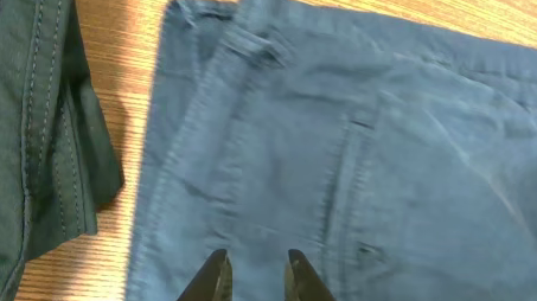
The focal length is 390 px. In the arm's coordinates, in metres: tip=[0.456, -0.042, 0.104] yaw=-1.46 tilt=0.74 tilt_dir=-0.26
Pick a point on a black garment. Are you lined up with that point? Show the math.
Black garment: pixel (1, 172)
Going straight down, the gripper lands at: (190, 243)
Error right in the picture ~ -0.076 m
Error up in the picture ~ 0.027 m
Picture right, in the arm's axes = (cos(yaw), sin(yaw)) = (cos(-1.46), sin(-1.46)) = (0.111, -0.994)
Picture up, in the arm's axes = (-sin(yaw), cos(yaw)) = (0.994, 0.111)
Move = error right * picture right + error up * picture up = -0.076 * (0.111, -0.994) + 0.027 * (0.994, 0.111) = (0.018, 0.079) m
Target = tip + move = (0.456, -0.042) + (0.018, 0.079) = (0.474, 0.037) m
Length of the move = sqrt(0.018**2 + 0.079**2) = 0.081 m
Lined up (within 0.02 m)? 0.081 >= 0.02, so no
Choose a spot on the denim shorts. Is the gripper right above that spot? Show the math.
Denim shorts: pixel (383, 142)
Going straight down, the gripper lands at: (190, 243)
Error right in the picture ~ 0.126 m
Error up in the picture ~ 0.063 m
Picture right, in the arm's axes = (cos(yaw), sin(yaw)) = (cos(-1.46), sin(-1.46)) = (0.111, -0.994)
Picture up, in the arm's axes = (-sin(yaw), cos(yaw)) = (0.994, 0.111)
Move = error right * picture right + error up * picture up = 0.126 * (0.111, -0.994) + 0.063 * (0.994, 0.111) = (0.077, -0.118) m
Target = tip + move = (0.456, -0.042) + (0.077, -0.118) = (0.533, -0.160) m
Length of the move = sqrt(0.077**2 + (-0.118)**2) = 0.141 m
Lined up (within 0.02 m)? 0.141 >= 0.02, so no
